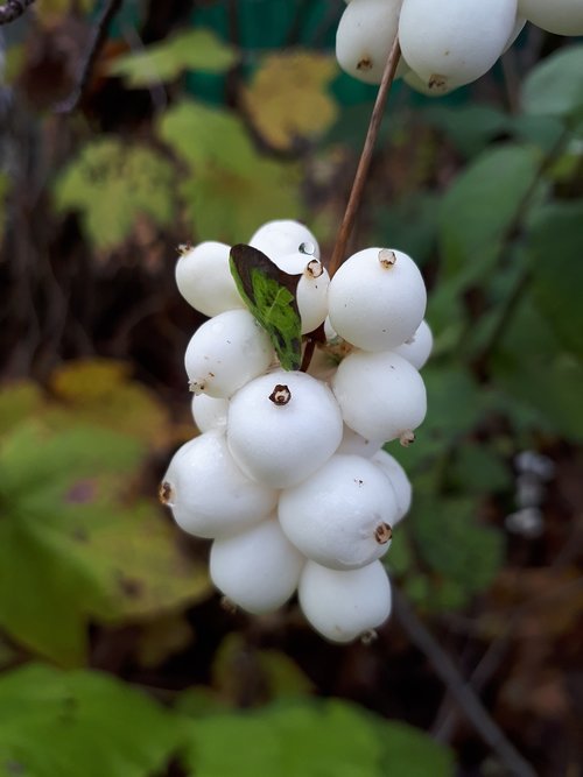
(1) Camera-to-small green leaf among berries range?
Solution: about 130 mm
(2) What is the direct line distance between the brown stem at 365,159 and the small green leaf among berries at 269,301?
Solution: about 18 mm
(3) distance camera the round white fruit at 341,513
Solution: about 133 mm
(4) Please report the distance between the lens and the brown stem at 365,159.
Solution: about 129 mm
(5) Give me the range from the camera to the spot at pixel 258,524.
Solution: about 145 mm
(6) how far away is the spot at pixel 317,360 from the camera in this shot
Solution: about 146 mm
